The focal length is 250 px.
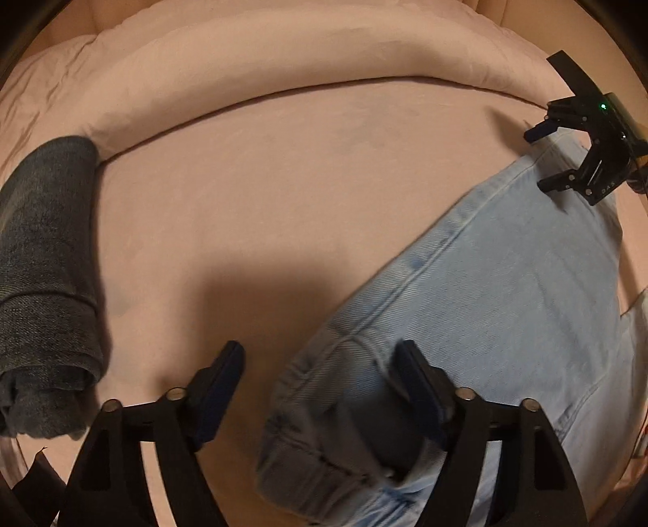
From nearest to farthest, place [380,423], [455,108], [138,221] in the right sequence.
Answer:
[380,423], [138,221], [455,108]

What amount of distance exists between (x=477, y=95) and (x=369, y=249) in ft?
0.891

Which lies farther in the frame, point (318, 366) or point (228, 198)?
point (228, 198)

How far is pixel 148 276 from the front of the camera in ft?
0.408

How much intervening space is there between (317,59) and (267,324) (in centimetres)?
19.3

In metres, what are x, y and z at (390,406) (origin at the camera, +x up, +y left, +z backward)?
(-0.065, -0.034, -0.107)

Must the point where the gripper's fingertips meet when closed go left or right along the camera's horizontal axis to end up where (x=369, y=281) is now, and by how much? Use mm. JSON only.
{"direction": "right", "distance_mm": 25}

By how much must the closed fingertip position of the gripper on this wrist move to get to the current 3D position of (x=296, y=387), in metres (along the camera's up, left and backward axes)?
(-0.018, 0.012, 0.023)

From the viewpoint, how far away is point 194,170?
0.149 meters

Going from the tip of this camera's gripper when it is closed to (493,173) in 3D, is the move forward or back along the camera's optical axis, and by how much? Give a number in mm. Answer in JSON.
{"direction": "forward", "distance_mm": 33}

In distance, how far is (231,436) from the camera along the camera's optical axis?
0.101 metres

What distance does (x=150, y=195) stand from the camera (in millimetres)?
141

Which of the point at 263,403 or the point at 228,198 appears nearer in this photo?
the point at 263,403

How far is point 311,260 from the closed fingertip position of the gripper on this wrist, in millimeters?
42

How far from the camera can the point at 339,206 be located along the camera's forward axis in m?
0.143

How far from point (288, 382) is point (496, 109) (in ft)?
1.166

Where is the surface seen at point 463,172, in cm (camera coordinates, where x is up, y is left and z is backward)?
(7.9, -11.0, -16.0)

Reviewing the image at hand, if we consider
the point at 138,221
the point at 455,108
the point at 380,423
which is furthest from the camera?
the point at 455,108

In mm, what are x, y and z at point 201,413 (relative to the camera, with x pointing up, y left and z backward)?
(-45, 39, -64)

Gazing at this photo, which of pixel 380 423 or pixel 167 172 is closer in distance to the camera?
pixel 380 423

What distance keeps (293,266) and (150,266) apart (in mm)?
90

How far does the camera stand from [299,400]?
105 millimetres

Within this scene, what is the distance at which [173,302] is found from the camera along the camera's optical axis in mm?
121

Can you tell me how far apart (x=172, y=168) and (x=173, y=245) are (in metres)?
0.067

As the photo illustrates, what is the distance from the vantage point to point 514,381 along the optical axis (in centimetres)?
10.8

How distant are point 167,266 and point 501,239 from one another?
0.696ft

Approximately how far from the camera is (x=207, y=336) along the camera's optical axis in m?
0.117
